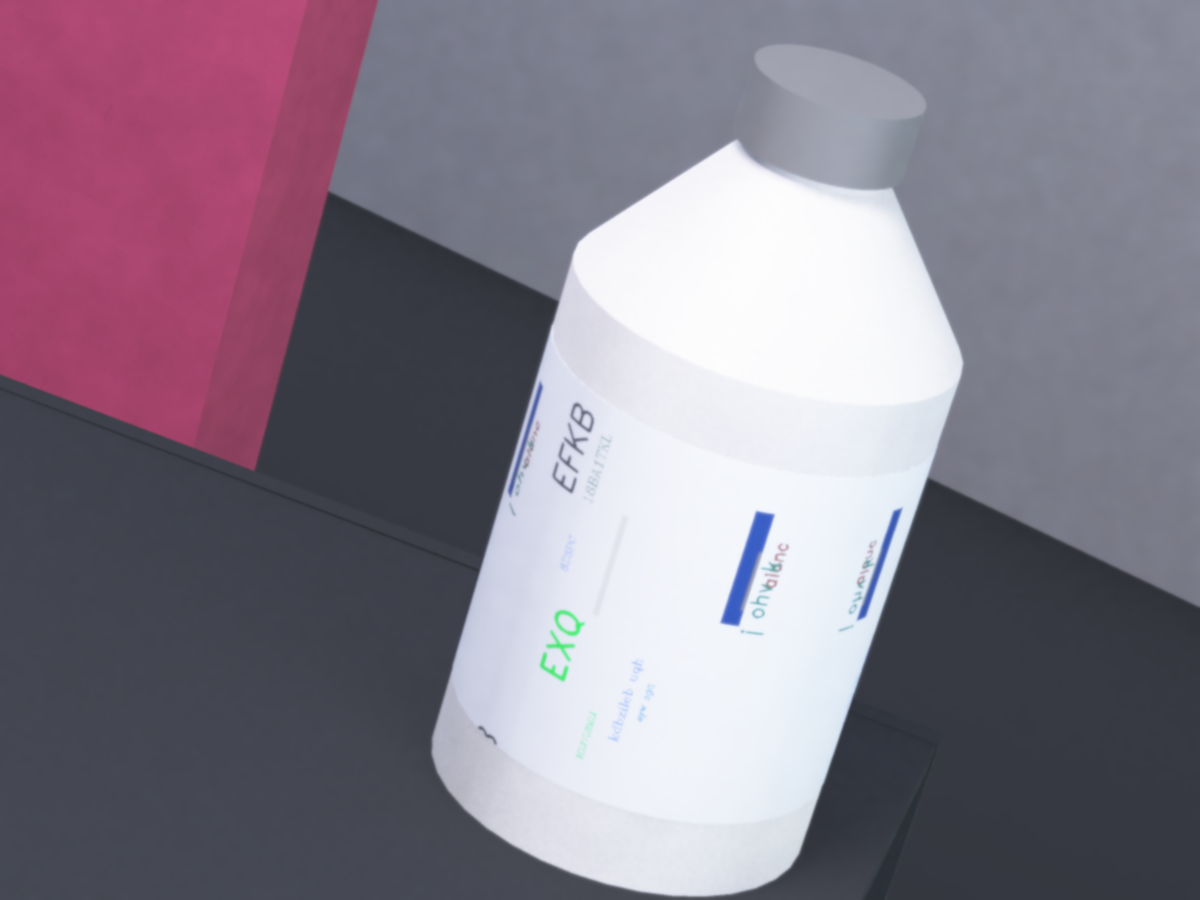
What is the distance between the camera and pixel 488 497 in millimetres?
3860

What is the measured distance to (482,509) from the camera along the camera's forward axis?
3.834 metres

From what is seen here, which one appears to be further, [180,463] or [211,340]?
[211,340]

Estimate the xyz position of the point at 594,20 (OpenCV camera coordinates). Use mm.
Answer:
(-6, -440, 4233)

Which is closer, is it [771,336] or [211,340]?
[771,336]

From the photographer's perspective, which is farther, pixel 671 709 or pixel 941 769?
pixel 941 769

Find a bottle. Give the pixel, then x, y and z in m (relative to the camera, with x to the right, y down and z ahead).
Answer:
[708, 500], at (0.018, 0.008, 0.684)

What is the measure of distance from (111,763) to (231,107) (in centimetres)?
131.2

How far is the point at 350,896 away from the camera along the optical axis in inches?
27.10

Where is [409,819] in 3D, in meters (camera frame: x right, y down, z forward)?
(-0.033, 0.064, 0.716)

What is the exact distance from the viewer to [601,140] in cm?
426.4

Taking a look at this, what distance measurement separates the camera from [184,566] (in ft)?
2.553

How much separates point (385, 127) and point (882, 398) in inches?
146.74

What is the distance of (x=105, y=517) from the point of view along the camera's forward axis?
78.8 centimetres

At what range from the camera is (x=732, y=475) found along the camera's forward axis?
2.238 ft

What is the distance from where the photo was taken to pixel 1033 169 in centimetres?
404.3

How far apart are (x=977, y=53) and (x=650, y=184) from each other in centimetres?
39.7

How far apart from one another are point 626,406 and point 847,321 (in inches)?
1.55
